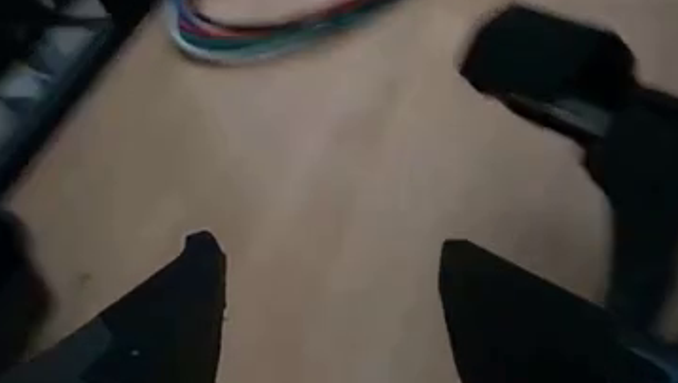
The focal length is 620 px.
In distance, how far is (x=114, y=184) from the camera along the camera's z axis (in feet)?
1.09

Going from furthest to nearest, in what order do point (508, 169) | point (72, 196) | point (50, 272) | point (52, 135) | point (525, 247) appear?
point (52, 135) → point (72, 196) → point (50, 272) → point (508, 169) → point (525, 247)

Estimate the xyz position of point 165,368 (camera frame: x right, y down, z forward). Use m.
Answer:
(-0.020, 0.020, 0.068)

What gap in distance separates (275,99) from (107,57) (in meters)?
0.15

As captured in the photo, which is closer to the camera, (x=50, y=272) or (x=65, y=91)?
(x=50, y=272)

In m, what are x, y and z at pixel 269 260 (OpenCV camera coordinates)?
(-0.031, 0.031, 0.275)

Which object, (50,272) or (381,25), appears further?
(381,25)

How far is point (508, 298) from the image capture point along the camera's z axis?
0.09 meters

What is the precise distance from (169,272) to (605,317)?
0.193 feet

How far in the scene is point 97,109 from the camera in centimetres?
38.4

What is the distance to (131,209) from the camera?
0.32m

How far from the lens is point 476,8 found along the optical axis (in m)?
0.35

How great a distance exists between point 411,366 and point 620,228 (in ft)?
0.30

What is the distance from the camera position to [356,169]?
0.30 m

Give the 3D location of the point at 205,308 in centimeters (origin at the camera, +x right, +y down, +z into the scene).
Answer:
(-1.9, 1.6, 8.5)

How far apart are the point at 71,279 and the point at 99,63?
179 millimetres

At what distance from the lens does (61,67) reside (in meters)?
0.40

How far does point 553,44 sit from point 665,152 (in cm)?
4.1

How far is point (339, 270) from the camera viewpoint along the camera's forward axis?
0.863 feet

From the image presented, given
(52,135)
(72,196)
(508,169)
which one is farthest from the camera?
(52,135)

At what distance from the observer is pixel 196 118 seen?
0.35m

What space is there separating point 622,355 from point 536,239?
0.610 ft

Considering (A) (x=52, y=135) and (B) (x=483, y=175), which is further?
(A) (x=52, y=135)
